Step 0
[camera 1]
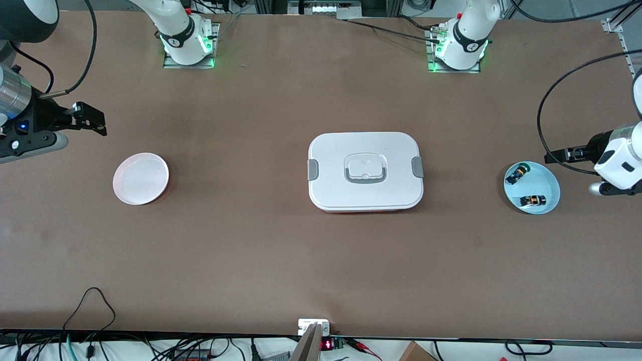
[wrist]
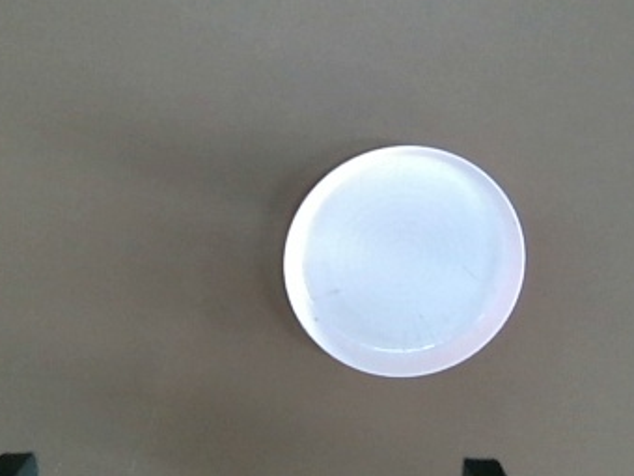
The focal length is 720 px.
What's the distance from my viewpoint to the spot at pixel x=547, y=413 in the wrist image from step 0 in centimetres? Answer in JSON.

{"result_cm": 61.1}

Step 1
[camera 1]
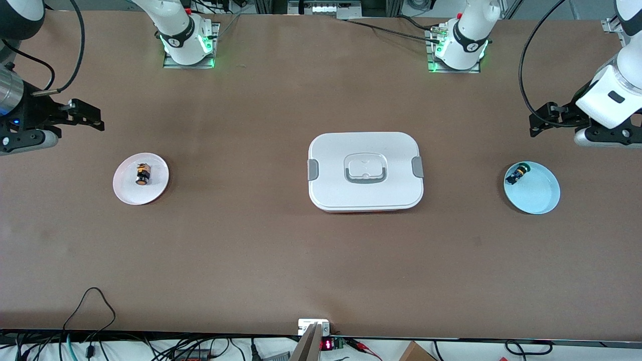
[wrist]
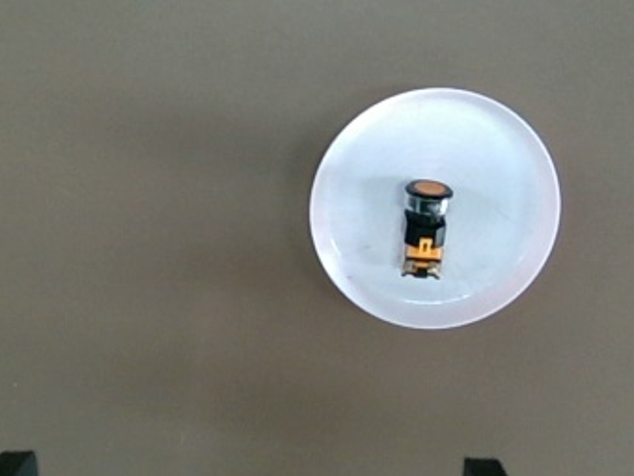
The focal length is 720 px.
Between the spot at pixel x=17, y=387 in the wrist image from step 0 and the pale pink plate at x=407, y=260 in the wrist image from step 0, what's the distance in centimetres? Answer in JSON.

{"result_cm": 33.8}

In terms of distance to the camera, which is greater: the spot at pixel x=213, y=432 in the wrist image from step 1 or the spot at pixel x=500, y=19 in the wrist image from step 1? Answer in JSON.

{"result": "spot at pixel x=213, y=432 in the wrist image from step 1"}

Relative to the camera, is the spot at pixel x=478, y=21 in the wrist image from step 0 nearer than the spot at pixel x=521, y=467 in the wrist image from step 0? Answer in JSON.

{"result": true}

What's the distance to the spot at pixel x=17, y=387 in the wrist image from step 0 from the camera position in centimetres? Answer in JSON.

{"result_cm": 59.7}

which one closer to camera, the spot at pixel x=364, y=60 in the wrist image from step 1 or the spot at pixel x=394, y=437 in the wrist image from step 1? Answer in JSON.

{"result": "spot at pixel x=364, y=60 in the wrist image from step 1"}

